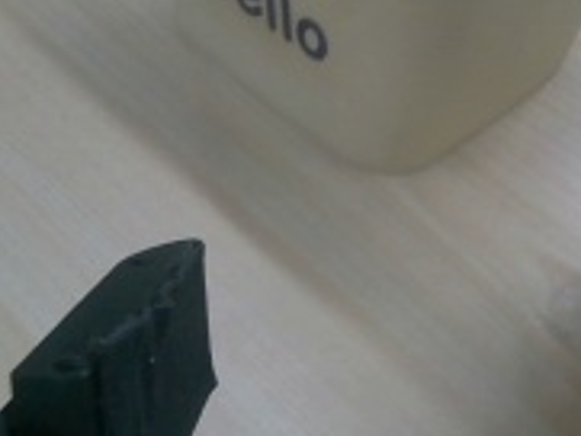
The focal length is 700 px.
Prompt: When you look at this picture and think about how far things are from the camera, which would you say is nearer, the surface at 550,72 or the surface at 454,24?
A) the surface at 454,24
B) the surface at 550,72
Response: A)

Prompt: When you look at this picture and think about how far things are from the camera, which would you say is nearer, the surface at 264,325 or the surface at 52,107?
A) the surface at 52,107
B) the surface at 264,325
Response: B)

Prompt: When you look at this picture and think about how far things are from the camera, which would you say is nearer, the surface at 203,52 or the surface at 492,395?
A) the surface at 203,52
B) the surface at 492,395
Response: B)

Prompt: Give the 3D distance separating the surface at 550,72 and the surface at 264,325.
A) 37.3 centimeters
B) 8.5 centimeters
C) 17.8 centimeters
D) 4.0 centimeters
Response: C)

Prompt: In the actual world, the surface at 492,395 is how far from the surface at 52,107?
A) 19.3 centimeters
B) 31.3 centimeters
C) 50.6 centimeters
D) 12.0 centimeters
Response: A)

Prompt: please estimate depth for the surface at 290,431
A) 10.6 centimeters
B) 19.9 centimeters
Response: B)

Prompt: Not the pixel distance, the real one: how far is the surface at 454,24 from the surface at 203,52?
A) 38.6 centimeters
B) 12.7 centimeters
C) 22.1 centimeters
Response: B)

